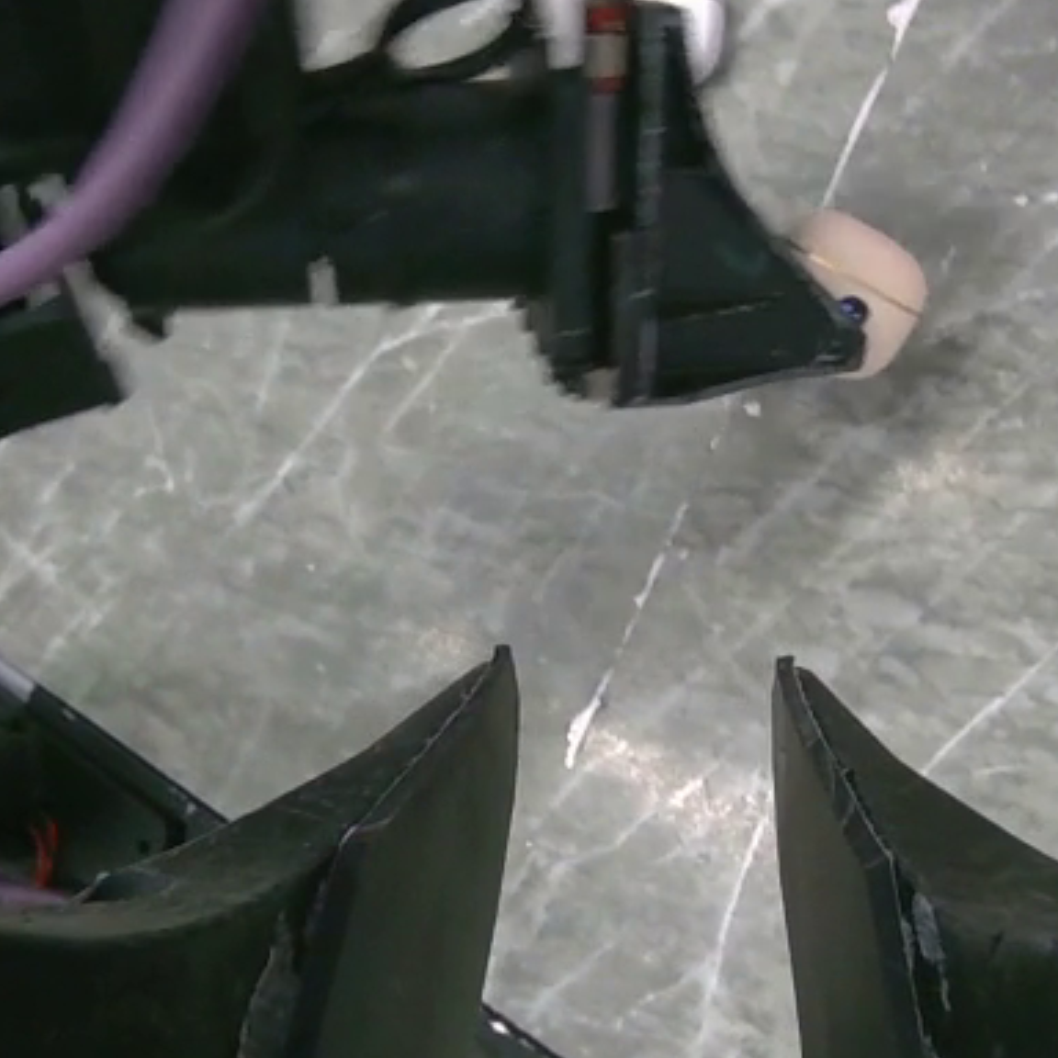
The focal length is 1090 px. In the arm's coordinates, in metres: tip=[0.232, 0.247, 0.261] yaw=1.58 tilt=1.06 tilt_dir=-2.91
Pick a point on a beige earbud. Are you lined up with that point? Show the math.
Beige earbud: pixel (852, 257)
Going straight down, the gripper lands at: (935, 701)
Error right in the image ~ -0.007 m
Error up in the image ~ 0.132 m
Image right, in the arm's axes = (cos(yaw), sin(yaw)) = (cos(1.58), sin(1.58)) = (-0.009, 1.000)
Image up, in the arm's axes = (-sin(yaw), cos(yaw)) = (-1.000, -0.009)
Move = error right * image right + error up * image up = -0.007 * (-0.009, 1.000) + 0.132 * (-1.000, -0.009) = (-0.132, -0.008) m
Target = tip + move = (0.232, 0.247) + (-0.132, -0.008) = (0.100, 0.239) m
Length of the move = sqrt((-0.132)**2 + (-0.008)**2) = 0.132 m
Lined up (within 0.02 m)? 0.132 >= 0.02, so no
